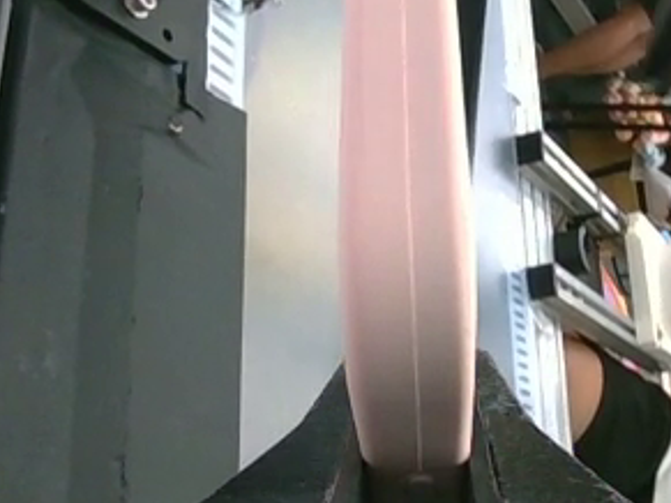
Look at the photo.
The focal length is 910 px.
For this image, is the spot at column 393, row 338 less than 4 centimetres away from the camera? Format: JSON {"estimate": false}
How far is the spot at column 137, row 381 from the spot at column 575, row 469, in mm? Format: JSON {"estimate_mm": 291}
